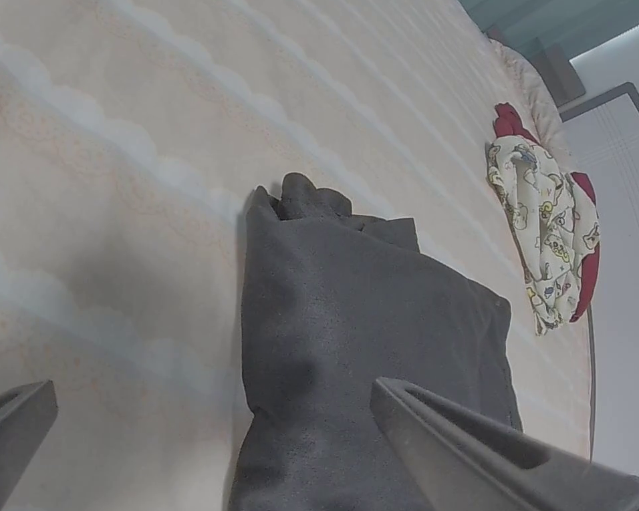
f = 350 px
depth check: point 121,334 beyond point 454,164?
1) No 2) Yes
1) No
Let me check the distance from point 223,69 to point 494,59.
1) 113.9 cm 2) 189.0 cm
1) 113.9 cm
How much extra distance from the camera does point 494,59 have compared with point 223,69?
1) 540.3 cm 2) 287.4 cm 3) 152.9 cm 4) 81.3 cm
4) 81.3 cm
So how far away from us is point 134,507 in this picture?
1) 10.1 cm 2) 5.8 cm
1) 10.1 cm
